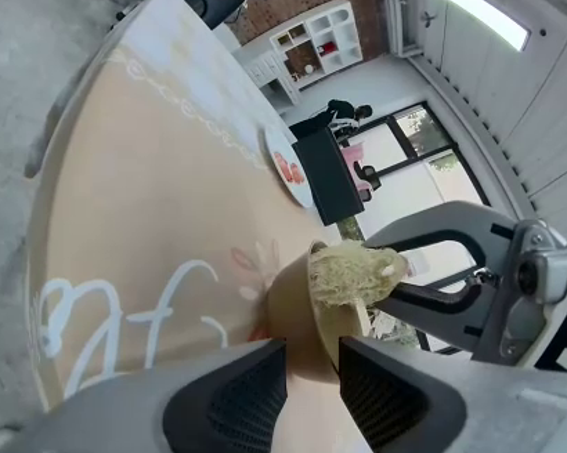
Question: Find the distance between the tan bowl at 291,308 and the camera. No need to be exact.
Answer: 117 millimeters

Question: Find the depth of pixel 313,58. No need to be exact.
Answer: 2751 millimeters

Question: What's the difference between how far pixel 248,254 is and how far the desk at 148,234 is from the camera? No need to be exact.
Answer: 67 millimeters

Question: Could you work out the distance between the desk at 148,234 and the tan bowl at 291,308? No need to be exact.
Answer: 85 millimeters

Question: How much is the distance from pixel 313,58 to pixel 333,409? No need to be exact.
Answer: 3837 millimeters

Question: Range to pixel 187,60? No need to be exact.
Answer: 176 millimeters

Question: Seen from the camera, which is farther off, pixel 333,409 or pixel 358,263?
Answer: pixel 333,409

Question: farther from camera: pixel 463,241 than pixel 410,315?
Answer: no

